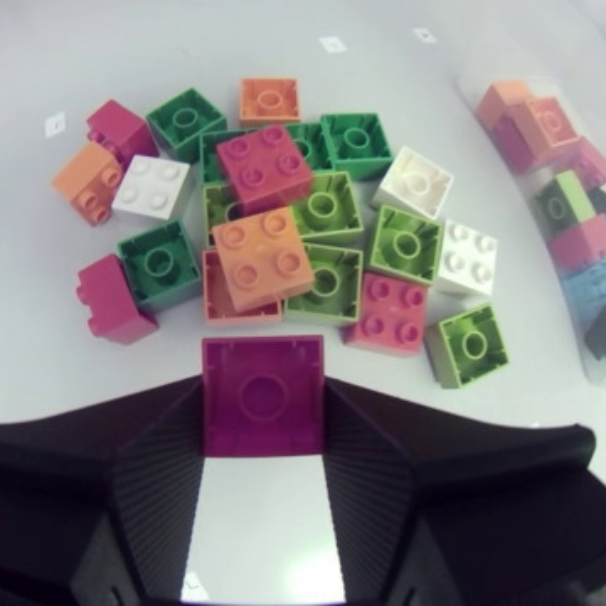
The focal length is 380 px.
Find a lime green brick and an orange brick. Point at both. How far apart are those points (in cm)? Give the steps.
Lime green brick: at (465, 347), depth ≈ 15.4 cm
Orange brick: at (260, 246), depth ≈ 14.2 cm
Difference across the image ≈ 10.1 cm
Depth difference = 15.4 - 14.2 = 1.2 cm
Total distance = √(difference across the image² + depth difference²) = √(10.1² + 1.2²) = 10.2 cm
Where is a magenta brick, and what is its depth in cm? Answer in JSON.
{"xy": [263, 377], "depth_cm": 9.3}
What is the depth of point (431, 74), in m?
0.227
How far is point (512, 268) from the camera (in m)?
0.188
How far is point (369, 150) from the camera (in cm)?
19.1
